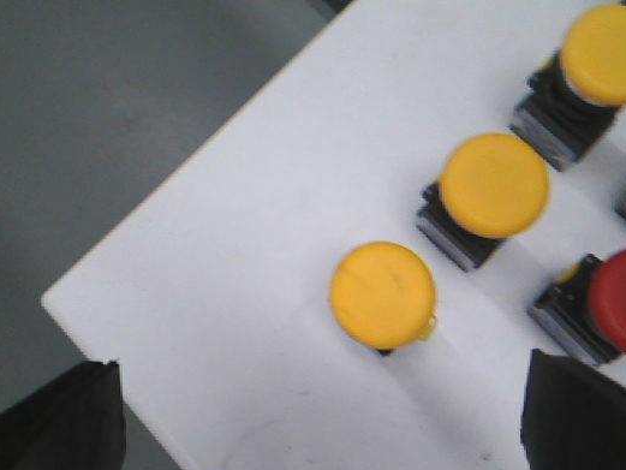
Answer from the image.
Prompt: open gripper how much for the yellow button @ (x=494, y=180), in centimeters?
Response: 3.7 centimeters.

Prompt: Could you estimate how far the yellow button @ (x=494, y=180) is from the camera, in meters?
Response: 0.211 meters.

